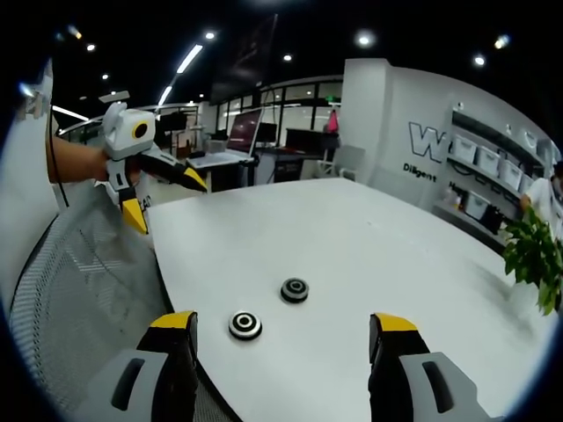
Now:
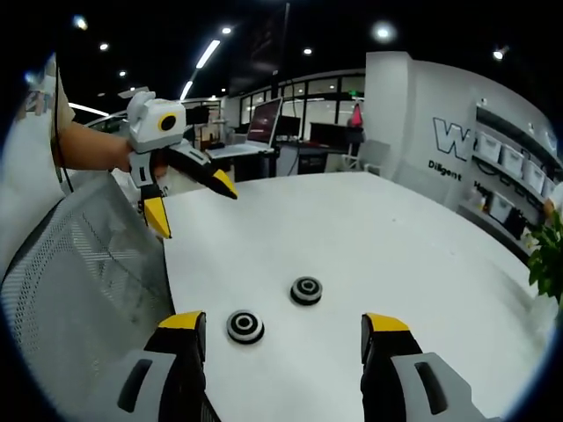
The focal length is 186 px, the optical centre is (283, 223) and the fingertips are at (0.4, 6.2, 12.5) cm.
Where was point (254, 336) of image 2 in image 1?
[254, 333]
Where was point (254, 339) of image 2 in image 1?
[253, 336]
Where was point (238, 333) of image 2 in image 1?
[239, 330]
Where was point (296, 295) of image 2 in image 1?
[285, 295]
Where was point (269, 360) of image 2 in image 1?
[268, 356]
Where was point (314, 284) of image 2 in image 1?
[301, 284]
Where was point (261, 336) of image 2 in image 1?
[260, 333]
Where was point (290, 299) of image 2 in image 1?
[281, 298]
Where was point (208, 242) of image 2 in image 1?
[197, 249]
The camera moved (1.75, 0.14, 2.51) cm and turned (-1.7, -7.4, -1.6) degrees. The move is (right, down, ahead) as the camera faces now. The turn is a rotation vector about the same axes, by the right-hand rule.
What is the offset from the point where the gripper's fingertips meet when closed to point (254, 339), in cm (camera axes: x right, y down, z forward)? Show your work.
Same point in image 1: (253, 336)
Lens distortion: large, but it has little effect on this depth
With the camera's turn undone = (253, 336) rotated by (1.7, 7.4, 1.6) degrees = (275, 327)
Parallax in x = 275 - 254 = 21 px
Pixels from centre = 275 - 283 = -8 px
Depth = (focal length * move right - pixels from centre * move ahead) / parallax = (186 * 1.75 - (-8) * 2.51) / 21 = (325.5 - (-20.08)) / 21 = 345.58 / 21 = 16.5 cm
Right of the camera ≈ -3.0 cm
Down from the camera ≈ 12.1 cm
Offset = (right, down, depth) - fingertips = (-3.0, 12.1, 16.5) - (0.4, 6.2, 12.5) = (-3.4, 5.9, 4.0) cm
Between the fingers? no
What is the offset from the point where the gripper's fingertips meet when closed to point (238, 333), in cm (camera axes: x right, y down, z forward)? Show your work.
Same point in image 1: (239, 330)
Lens distortion: large, but it has little effect on this depth
With the camera's turn undone = (239, 330) rotated by (1.7, 7.4, 1.6) degrees = (261, 320)
Parallax in x = 261 - 238 = 23 px
Pixels from centre = 261 - 283 = -22 px
Depth = (focal length * move right - pixels from centre * move ahead) / parallax = (186 * 1.75 - (-22) * 2.51) / 23 = (325.5 - (-55.22)) / 23 = 380.72 / 23 = 16.6 cm
Right of the camera ≈ -4.7 cm
Down from the camera ≈ 11.5 cm
Offset = (right, down, depth) - fingertips = (-4.7, 11.5, 16.6) - (0.4, 6.2, 12.5) = (-5.1, 5.3, 4.1) cm
Between the fingers? no
